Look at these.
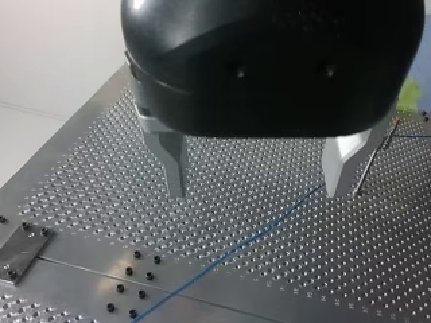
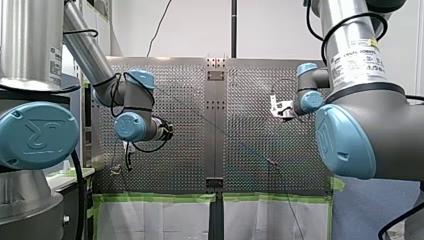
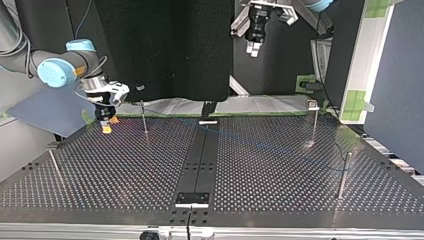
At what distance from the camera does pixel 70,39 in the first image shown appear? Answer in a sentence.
The distance from the camera to pixel 70,39 in the first image shown is 171.7 cm.
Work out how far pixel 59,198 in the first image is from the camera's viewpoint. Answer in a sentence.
The camera's distance to pixel 59,198 in the first image comes out to 67.8 cm.
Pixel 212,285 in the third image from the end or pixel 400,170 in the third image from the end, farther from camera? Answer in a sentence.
Of pixel 212,285 in the third image from the end and pixel 400,170 in the third image from the end, the one farther from the camera is pixel 400,170 in the third image from the end.
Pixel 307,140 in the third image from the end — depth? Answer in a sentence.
Pixel 307,140 in the third image from the end sits 89.7 cm from the camera.
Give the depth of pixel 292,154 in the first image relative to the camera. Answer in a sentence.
The z-distance from the camera to pixel 292,154 in the first image is 85.1 cm.
